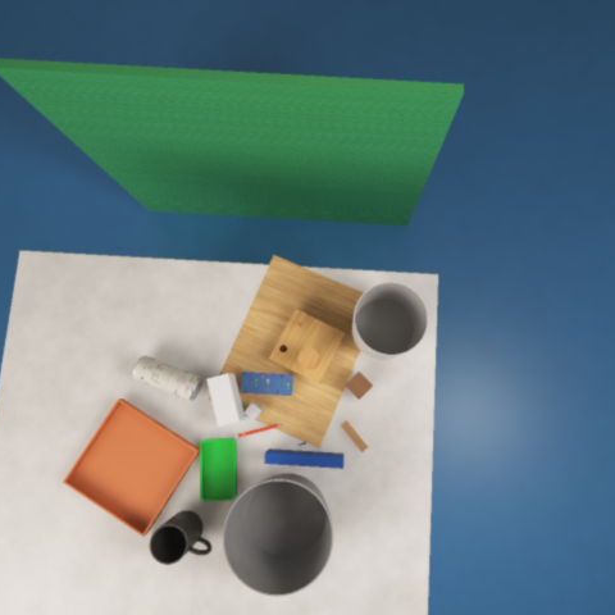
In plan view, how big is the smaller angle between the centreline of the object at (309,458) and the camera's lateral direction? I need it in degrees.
4
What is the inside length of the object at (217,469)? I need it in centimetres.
11
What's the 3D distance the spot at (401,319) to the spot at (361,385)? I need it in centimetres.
17
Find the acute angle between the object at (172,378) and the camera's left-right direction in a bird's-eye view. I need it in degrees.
22
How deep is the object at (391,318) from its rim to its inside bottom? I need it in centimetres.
17
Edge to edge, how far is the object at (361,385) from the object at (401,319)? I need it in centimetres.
4
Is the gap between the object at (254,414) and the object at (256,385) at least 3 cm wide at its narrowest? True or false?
false
